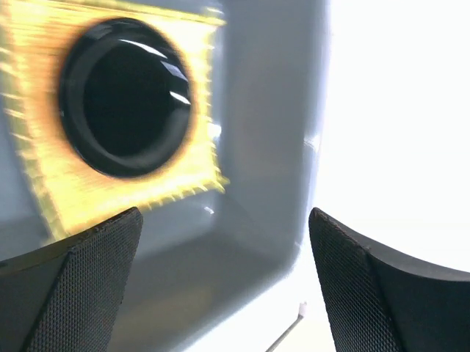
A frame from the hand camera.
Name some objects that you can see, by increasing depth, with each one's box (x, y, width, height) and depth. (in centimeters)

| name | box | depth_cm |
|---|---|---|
| black plate | [58, 18, 133, 159] | 28.1 |
| gray plastic bin | [0, 0, 328, 352] | 35.3 |

